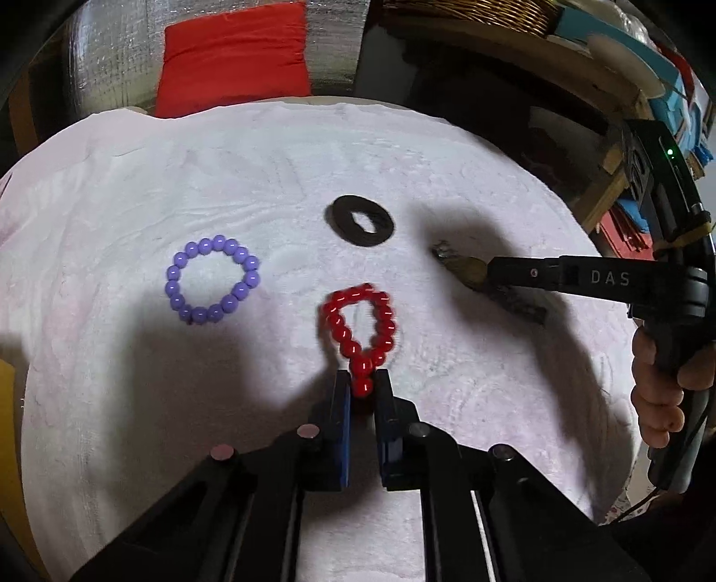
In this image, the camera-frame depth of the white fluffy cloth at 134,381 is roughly 10.7 centimetres.
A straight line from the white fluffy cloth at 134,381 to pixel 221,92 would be 65.5 centimetres long.
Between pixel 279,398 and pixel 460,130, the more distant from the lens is pixel 460,130.
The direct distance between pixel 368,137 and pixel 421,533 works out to 37.7 centimetres.
